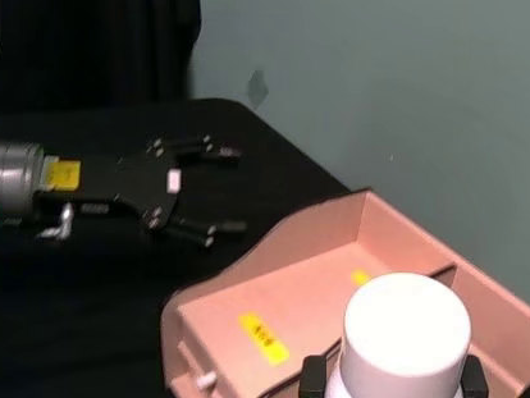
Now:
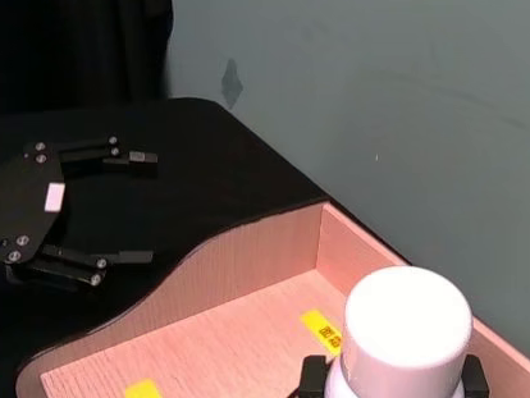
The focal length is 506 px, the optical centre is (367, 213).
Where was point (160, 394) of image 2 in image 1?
[262, 321]
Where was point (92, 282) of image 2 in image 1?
[206, 243]
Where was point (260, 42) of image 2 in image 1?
[288, 54]
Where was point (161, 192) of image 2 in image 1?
[208, 181]
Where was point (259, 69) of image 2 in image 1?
[286, 77]
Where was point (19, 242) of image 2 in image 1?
[156, 212]
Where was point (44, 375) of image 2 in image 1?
[179, 307]
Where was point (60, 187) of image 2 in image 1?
[177, 173]
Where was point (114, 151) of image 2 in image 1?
[208, 147]
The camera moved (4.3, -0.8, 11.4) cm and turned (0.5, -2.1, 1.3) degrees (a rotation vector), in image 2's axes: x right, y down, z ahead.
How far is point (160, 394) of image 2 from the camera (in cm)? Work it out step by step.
In image 1: (262, 321)
Lens distortion: small
Corrected for the turn = (262, 321) rotated by (-0.5, 2.1, -1.3) degrees = (284, 327)
Parallax in x = 284 - 160 = 124 px
Pixels from centre = 284 - 367 = -83 px
Depth = (focal length * move right - pixels from centre * move ahead) / parallax = (506 * 4.3 - (-83) * 11.4) / 124 = (2175.8 - (-946.2)) / 124 = 3122 / 124 = 25.2 cm
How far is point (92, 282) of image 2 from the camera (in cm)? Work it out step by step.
In image 1: (206, 243)
Lens distortion: small
Corrected for the turn = (206, 243) rotated by (-0.5, 2.1, -1.3) degrees = (227, 250)
Parallax in x = 227 - 92 = 135 px
Pixels from centre = 227 - 367 = -140 px
Depth = (focal length * move right - pixels from centre * move ahead) / parallax = (506 * 4.3 - (-140) * 11.4) / 135 = (2175.8 - (-1596)) / 135 = 3771.8 / 135 = 27.9 cm
